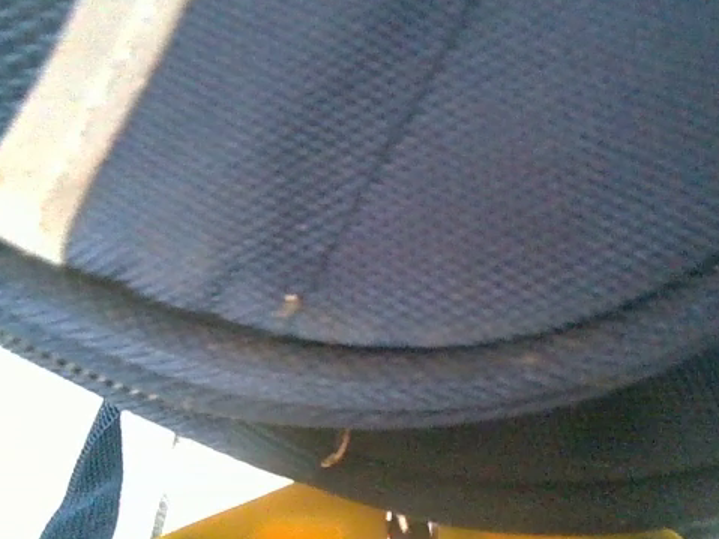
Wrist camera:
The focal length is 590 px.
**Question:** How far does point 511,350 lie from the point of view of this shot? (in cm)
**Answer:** About 4.8cm.

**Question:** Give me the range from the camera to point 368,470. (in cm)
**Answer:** It's roughly 5.9cm from the lens.

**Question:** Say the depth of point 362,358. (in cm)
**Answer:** 5.0cm or so.

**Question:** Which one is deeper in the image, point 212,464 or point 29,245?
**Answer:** It's point 212,464.

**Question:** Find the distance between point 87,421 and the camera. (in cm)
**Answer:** Depth: 17.8cm.

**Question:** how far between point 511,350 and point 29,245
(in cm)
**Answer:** Roughly 4.1cm.

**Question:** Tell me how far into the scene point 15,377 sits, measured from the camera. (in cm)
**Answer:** Looks like 18.5cm.

